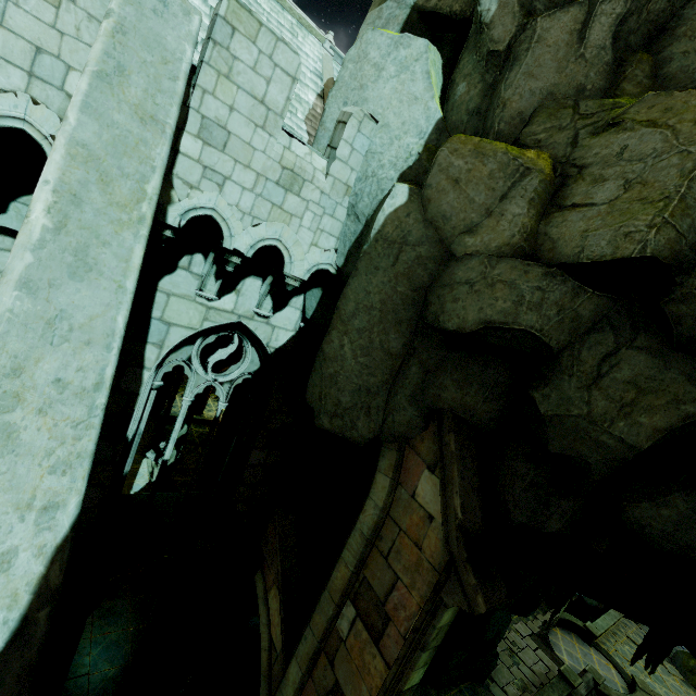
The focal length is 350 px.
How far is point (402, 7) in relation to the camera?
8.55 m

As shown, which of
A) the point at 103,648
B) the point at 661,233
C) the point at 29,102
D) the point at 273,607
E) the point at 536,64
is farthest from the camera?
the point at 103,648

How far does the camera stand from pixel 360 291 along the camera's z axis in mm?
6594

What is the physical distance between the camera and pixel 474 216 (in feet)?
19.0

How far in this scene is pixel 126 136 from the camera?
3564mm

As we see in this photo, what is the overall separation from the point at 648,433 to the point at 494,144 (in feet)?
16.0

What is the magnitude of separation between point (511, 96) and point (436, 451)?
6.38m

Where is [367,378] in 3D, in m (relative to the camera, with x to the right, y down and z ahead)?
(0.38, 0.62, 6.91)

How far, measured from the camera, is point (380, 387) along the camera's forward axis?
6.83 m

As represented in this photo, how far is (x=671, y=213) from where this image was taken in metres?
3.91

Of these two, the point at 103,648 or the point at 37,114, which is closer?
the point at 37,114

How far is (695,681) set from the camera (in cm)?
2480

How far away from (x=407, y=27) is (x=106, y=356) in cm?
1036

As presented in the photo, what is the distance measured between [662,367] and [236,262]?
656 cm

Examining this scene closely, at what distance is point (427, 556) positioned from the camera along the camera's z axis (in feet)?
19.2

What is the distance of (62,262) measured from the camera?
2.95m

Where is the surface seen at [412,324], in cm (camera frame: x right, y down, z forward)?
(119, -43, 639)

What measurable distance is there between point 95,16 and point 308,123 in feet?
32.3

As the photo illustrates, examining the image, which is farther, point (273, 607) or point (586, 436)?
point (273, 607)

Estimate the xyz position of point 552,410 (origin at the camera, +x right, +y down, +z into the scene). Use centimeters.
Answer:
(294, 90, 498)

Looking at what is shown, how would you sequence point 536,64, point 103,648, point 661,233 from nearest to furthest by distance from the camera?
point 661,233 → point 536,64 → point 103,648

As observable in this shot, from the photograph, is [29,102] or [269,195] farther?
[269,195]

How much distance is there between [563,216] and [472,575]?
5.47m
